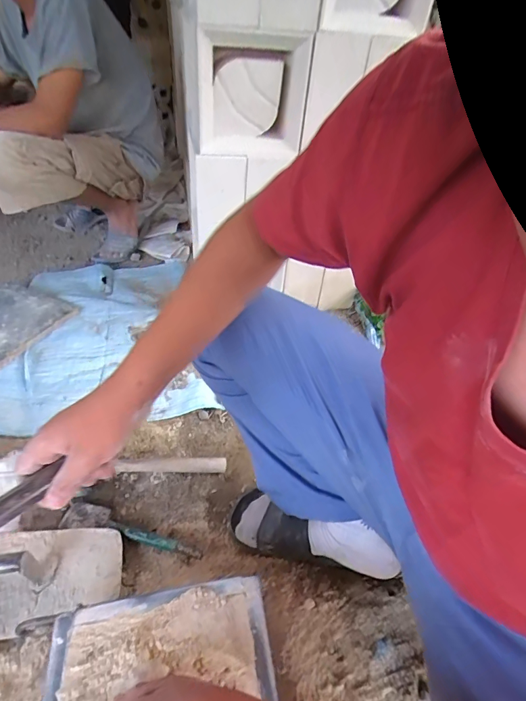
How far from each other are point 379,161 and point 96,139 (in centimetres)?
101.9

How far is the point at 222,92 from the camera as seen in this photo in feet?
2.593

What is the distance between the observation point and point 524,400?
0.650ft

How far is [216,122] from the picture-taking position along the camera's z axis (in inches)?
32.01

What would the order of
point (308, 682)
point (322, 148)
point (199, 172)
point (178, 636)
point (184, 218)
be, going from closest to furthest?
point (322, 148), point (178, 636), point (308, 682), point (199, 172), point (184, 218)

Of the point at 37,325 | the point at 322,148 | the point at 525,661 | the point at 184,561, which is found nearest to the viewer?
the point at 322,148

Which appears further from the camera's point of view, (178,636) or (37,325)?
(37,325)

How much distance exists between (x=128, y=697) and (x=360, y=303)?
95.0 centimetres

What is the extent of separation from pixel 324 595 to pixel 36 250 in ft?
4.285

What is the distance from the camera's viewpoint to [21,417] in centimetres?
79.8

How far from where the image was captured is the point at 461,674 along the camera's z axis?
0.344 meters

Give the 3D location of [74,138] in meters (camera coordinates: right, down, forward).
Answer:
(-0.474, -0.535, 1.001)

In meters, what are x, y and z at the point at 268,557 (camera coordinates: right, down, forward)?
(0.008, 0.333, 0.639)

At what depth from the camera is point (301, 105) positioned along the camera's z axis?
0.802m

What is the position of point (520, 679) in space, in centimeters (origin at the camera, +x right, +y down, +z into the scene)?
(21.1, 26.9, 32.5)

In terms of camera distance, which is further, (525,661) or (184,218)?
(184,218)

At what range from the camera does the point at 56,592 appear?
1.881 feet

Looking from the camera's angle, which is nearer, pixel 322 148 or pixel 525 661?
pixel 322 148

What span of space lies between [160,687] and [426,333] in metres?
0.414

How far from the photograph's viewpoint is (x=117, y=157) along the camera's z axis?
1.095 meters

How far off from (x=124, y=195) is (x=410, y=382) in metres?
1.177

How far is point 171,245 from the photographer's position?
132.0 centimetres

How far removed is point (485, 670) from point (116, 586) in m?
0.475
